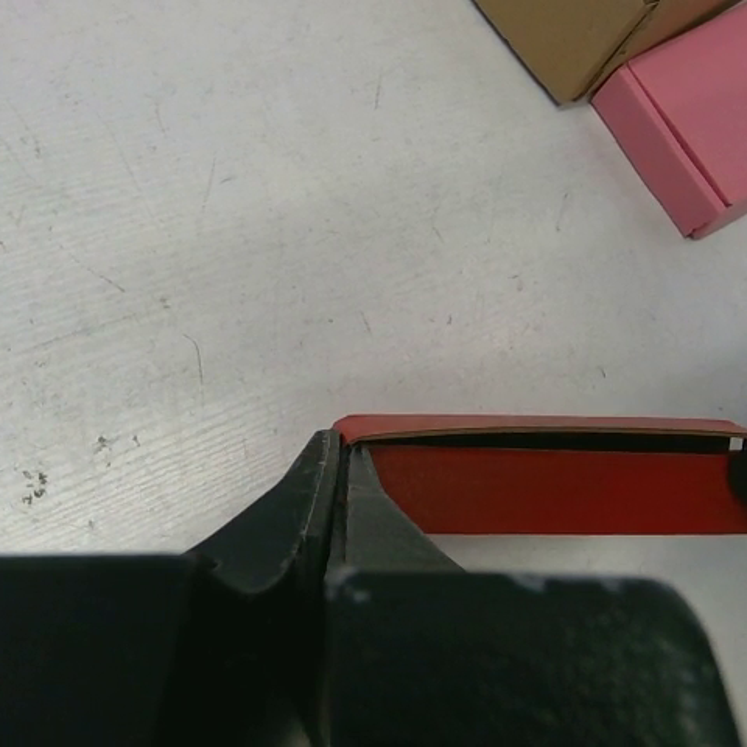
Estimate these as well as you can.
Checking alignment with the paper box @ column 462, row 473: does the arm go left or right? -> right
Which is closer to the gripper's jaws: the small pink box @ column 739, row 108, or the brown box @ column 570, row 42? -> brown box
